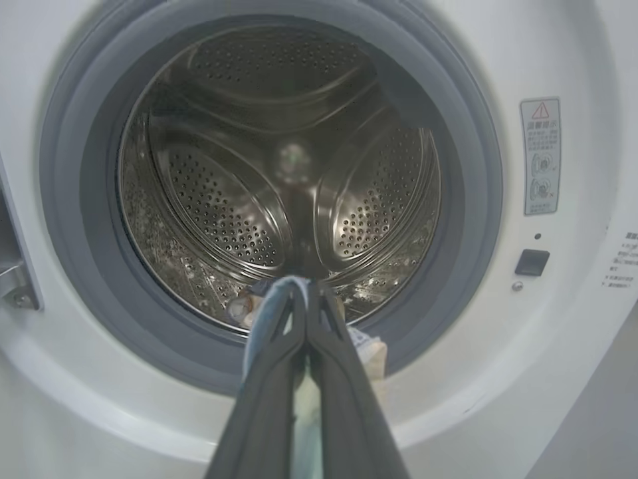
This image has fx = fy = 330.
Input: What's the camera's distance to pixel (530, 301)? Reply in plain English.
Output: Seen from the camera, pixel (530, 301) lies at a depth of 21.9 centimetres.
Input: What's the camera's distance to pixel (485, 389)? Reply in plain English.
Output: Seen from the camera, pixel (485, 389) lies at a depth of 25.3 centimetres.
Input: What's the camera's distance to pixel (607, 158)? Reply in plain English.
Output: Seen from the camera, pixel (607, 158) lies at a depth of 17.1 centimetres.
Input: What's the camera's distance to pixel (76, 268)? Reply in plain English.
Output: Seen from the camera, pixel (76, 268) lies at a depth of 19.5 centimetres.
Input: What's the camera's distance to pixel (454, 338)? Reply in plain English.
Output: Seen from the camera, pixel (454, 338) lies at a depth of 24.2 centimetres.
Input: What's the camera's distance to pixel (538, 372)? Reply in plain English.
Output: Seen from the camera, pixel (538, 372) lies at a depth of 24.0 centimetres.
